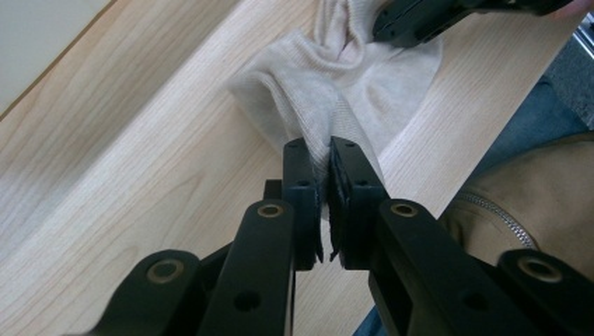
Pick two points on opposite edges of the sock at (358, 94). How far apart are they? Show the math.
Actual span ≈ 8.7 cm
Endpoints: (278, 42), (405, 126)
Apparent span = √((405 − 278)² + (126 − 42)²) = 152 px
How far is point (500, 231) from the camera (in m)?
0.21
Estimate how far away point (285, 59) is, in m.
0.16
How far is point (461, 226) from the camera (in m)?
0.22
